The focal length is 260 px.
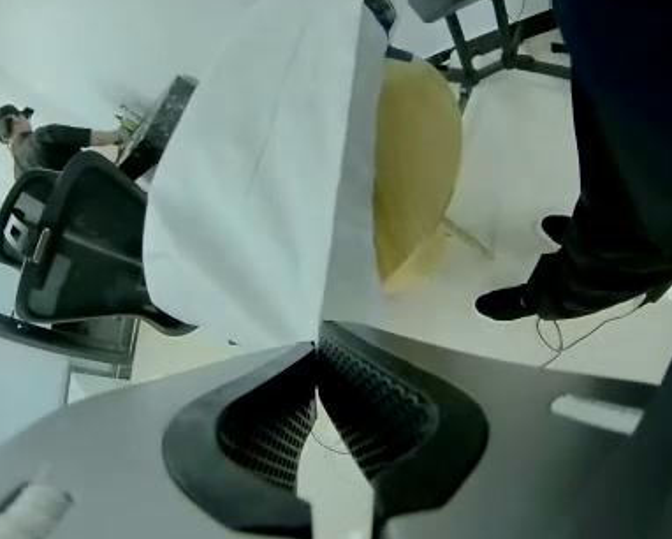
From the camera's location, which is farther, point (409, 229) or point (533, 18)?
point (533, 18)

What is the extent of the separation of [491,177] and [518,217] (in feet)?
0.620

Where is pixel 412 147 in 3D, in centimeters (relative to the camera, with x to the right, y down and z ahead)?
(11.1, -16.7, 34.1)

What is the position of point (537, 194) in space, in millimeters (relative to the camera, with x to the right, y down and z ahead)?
(735, -228, 824)

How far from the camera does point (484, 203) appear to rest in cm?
92.0

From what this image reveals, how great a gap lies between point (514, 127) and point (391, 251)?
1010mm

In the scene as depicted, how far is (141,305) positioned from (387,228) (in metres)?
0.892

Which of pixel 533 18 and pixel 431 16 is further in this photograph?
pixel 533 18

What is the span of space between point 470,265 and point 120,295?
1.196 meters

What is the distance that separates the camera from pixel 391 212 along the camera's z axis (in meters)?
0.344

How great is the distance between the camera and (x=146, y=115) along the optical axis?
4.368 feet

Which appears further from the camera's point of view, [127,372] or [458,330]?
[127,372]

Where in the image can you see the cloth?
[273, 141]

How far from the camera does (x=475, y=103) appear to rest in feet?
3.183

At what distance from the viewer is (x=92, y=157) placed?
0.472 m

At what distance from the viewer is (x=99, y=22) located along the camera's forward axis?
0.669m

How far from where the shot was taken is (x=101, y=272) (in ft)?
2.128

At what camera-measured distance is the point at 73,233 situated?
1.683 feet
